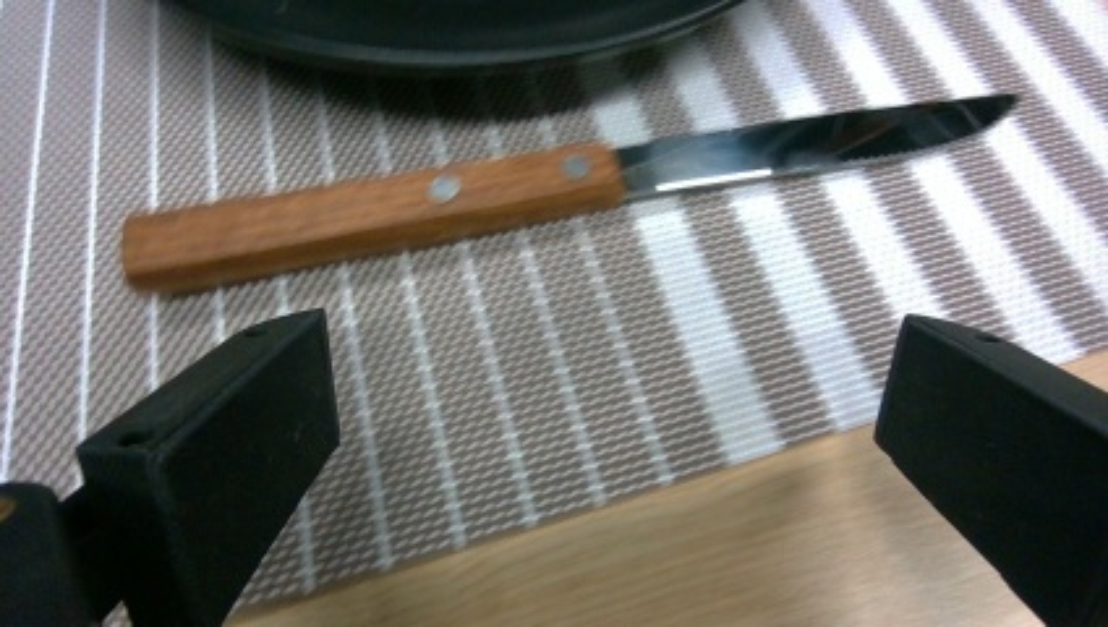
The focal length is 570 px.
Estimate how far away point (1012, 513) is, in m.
0.066
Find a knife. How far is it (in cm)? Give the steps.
Location: (550, 178)
Edge pixels: (122, 261), (1008, 109)
Size in pixels = √((1008 - 122)² + (261 - 109)²) = 899 px
Physical size ≈ 19.9 cm
Distance = focal length × physical size / size in pixels = 570 × 19.9 / 899 = 12.6 cm
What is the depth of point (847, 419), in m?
0.109
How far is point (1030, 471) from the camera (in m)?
0.064
